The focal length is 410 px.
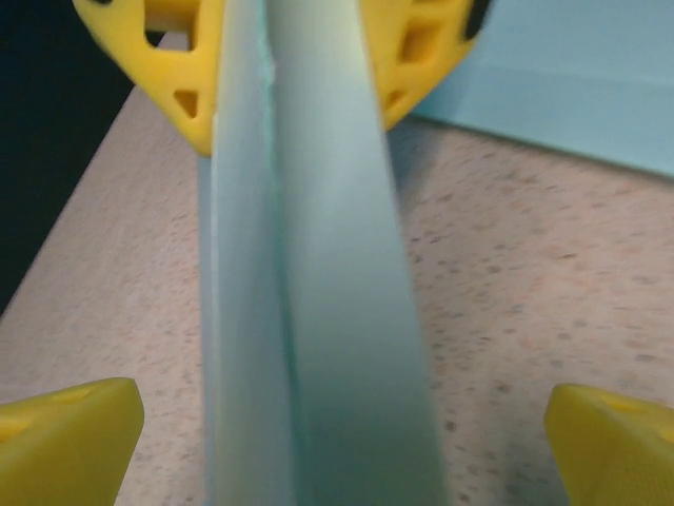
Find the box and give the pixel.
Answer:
(305, 316)

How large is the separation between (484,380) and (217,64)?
13.4cm

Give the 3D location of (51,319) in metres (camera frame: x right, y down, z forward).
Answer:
(-0.272, 0.064, 0.386)

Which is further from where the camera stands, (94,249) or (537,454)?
(94,249)

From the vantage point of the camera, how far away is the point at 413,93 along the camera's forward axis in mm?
103

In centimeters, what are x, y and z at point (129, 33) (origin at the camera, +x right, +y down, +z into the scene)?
(-3.8, -4.0, 7.4)

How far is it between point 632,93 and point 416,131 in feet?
0.309

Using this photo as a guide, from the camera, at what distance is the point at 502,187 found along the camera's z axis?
177 mm

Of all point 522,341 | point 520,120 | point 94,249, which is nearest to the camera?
point 522,341

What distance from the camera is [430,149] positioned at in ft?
0.682

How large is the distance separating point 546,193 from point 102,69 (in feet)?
1.728

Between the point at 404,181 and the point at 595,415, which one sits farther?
the point at 404,181

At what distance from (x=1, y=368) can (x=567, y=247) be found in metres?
0.508

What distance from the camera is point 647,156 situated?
146mm

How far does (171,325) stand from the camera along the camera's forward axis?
274 mm

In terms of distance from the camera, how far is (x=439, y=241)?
18.4 centimetres

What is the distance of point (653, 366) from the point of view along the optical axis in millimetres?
125

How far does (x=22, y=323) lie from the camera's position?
0.424 meters
